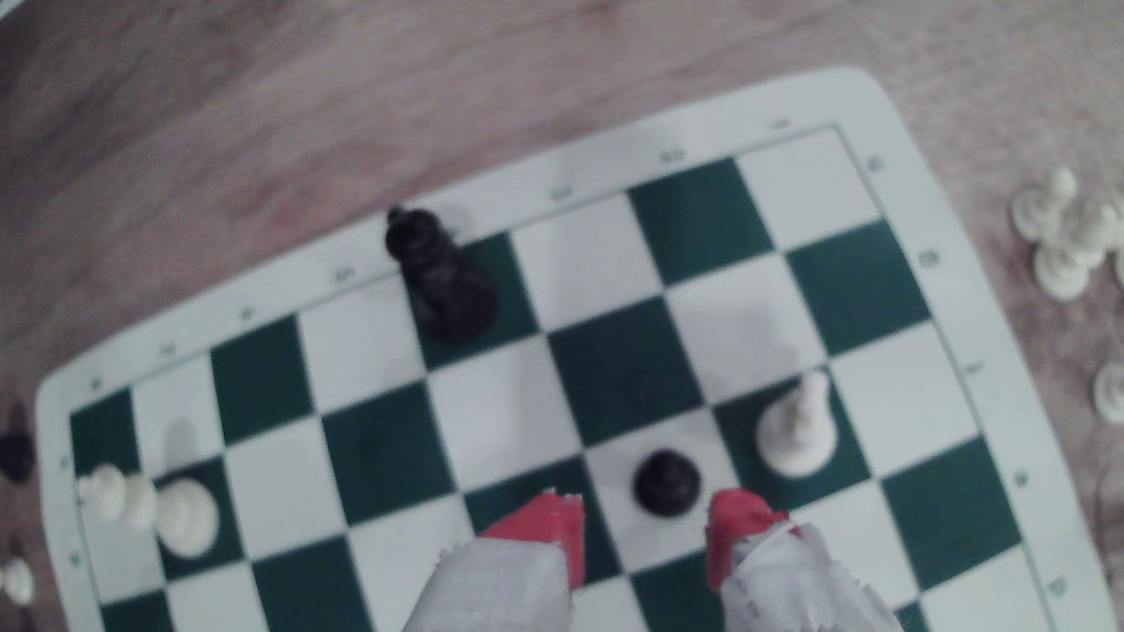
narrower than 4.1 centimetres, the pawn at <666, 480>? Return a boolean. True
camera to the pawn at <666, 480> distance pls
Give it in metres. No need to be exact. ~0.22 metres
